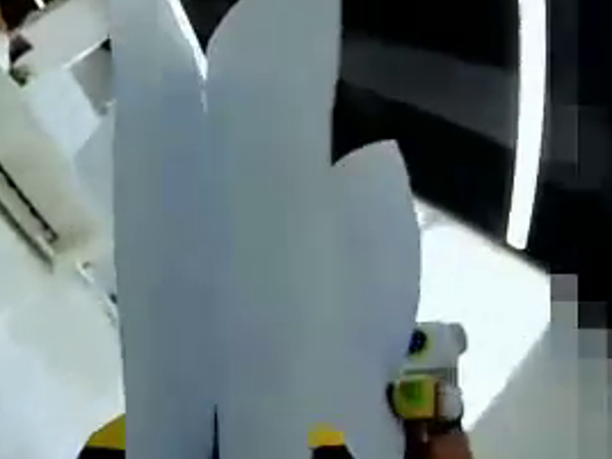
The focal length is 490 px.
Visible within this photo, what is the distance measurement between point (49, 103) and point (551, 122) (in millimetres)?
2536

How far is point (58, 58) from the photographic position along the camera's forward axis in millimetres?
4479

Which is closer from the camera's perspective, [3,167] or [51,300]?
[51,300]

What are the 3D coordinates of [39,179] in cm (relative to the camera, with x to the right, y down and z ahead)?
(-49.6, -8.9, 80.2)

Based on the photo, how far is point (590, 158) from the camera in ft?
7.98

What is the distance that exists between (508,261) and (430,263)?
1.856 ft

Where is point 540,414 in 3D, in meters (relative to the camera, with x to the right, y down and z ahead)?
(1.402, 1.077, 2.427)

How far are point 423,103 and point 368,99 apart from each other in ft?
1.70

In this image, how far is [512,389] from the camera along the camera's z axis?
2.58m

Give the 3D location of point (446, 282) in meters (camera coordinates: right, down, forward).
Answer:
(0.972, 0.367, 3.210)

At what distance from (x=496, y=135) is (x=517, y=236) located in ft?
2.16

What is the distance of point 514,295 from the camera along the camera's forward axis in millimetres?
2994

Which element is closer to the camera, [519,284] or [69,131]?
[69,131]

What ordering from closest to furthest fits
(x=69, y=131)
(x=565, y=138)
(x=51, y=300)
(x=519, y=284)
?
(x=51, y=300) → (x=69, y=131) → (x=565, y=138) → (x=519, y=284)

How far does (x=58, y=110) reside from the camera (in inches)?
39.69

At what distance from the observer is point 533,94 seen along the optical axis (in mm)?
2024

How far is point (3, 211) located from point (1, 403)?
1.774 ft

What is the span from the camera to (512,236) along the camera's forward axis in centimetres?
279.1

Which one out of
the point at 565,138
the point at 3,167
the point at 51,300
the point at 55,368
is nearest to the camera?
the point at 55,368

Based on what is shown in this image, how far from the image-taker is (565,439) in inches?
89.42

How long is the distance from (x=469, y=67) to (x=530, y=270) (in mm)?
1414

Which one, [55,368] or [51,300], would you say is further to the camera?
[51,300]

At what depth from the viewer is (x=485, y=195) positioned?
132.69 inches
